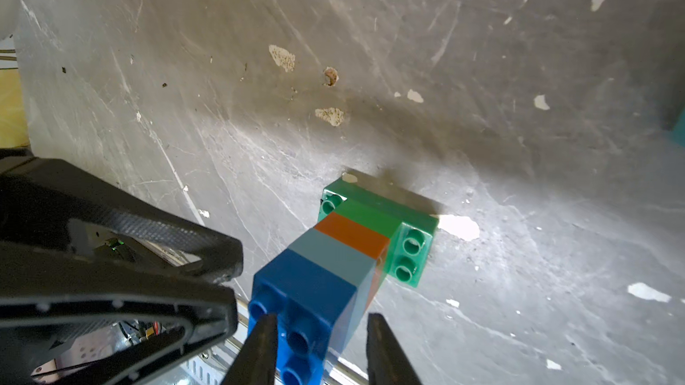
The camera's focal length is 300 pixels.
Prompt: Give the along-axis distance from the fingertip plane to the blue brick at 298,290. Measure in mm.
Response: 13 millimetres

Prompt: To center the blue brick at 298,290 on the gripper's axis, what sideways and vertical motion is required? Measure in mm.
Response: left: 7 millimetres; up: 2 millimetres

